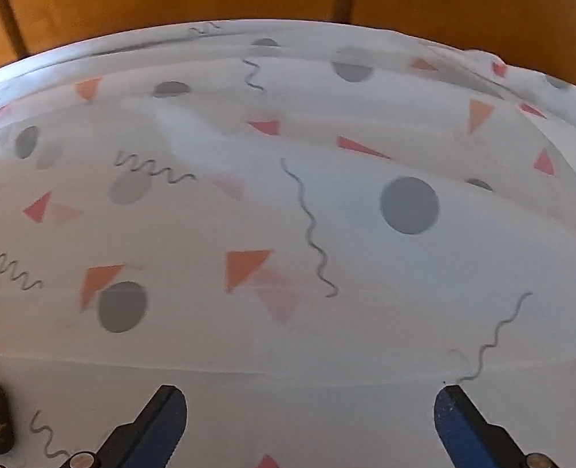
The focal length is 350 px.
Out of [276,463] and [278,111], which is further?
[278,111]

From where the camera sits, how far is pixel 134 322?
16.6 cm

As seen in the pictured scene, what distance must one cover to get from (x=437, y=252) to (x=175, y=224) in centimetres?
14.9

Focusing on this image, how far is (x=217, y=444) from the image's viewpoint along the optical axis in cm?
13.4

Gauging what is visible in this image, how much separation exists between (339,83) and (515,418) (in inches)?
9.48

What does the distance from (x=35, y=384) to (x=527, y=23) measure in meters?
0.519

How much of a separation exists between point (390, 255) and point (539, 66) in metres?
0.345

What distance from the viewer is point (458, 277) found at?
173mm

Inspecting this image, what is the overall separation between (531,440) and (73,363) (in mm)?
248

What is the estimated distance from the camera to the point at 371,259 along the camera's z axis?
0.186m

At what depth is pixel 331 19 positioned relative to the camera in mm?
314

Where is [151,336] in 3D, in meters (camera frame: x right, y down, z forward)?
(-0.069, 0.049, 0.162)

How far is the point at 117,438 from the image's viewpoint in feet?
0.239

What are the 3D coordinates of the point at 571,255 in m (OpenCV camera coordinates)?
(0.154, 0.005, 0.147)

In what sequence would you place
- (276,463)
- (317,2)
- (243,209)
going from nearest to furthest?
(276,463), (243,209), (317,2)

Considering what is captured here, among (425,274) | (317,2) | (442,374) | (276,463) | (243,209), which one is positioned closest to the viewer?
(276,463)

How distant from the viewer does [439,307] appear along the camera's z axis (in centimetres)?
17.0

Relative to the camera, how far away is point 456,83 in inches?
11.14

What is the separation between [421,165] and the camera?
23.0 centimetres

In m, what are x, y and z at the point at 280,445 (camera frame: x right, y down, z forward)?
(-0.004, 0.092, 0.135)

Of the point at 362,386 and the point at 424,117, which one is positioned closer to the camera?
the point at 362,386

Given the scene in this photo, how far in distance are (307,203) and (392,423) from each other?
12.6 cm

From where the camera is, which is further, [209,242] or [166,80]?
[166,80]
